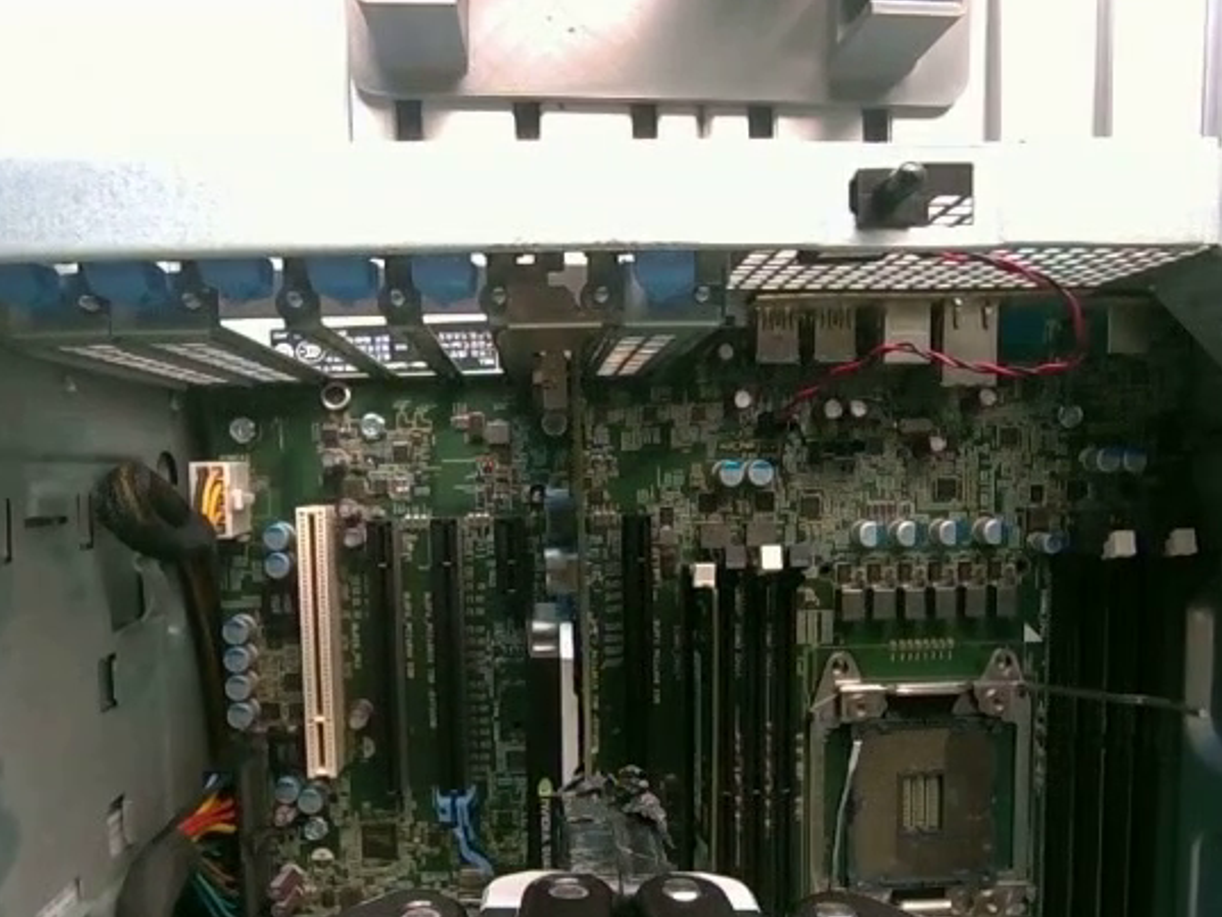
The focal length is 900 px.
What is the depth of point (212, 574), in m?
0.29
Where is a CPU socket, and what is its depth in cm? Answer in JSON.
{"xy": [927, 786], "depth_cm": 30.1}
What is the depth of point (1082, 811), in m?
0.30
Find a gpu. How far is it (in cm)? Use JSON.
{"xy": [558, 695], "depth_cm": 22.4}
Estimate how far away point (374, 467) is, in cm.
28.9
